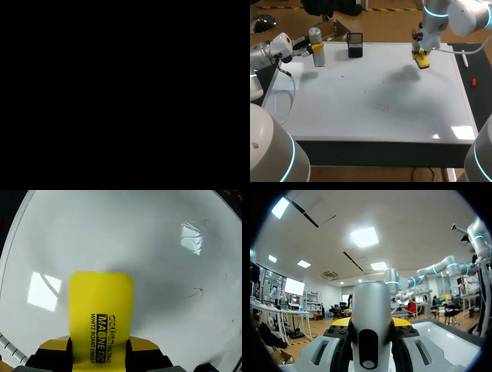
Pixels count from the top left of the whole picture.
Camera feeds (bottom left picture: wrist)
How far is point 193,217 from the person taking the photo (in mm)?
207

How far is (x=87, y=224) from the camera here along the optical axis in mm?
173

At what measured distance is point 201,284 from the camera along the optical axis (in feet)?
0.701

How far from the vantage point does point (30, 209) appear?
0.153 m

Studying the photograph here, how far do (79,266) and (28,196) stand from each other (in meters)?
0.174

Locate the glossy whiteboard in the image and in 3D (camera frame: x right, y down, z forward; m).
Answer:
(144, 219), at (0.041, -0.099, 0.188)

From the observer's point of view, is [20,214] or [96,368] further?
[20,214]

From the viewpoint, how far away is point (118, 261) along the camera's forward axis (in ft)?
0.602

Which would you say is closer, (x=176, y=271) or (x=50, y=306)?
(x=50, y=306)

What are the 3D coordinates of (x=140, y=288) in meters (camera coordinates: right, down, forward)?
(0.029, 0.011, 0.191)

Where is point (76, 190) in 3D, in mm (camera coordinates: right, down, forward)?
(-68, -153, 167)

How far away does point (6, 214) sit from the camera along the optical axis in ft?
0.480

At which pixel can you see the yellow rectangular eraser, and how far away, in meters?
[102,316], 0.086 meters

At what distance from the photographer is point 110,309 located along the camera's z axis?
3.43 inches

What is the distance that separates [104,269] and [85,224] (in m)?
0.074

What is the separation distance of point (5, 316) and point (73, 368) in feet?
0.599

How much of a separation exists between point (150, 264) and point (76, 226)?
12.6cm

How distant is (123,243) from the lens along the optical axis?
0.184 meters

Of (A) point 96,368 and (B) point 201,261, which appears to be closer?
(A) point 96,368
